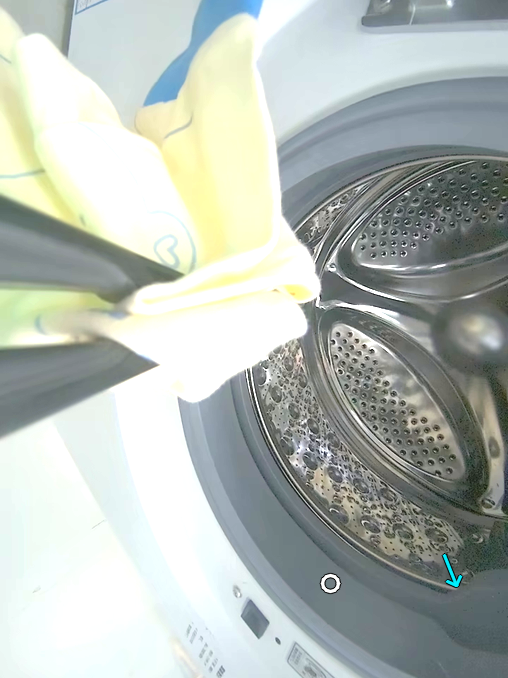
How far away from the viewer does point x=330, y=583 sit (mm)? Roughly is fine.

234 millimetres

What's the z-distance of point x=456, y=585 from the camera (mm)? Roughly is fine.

215 millimetres

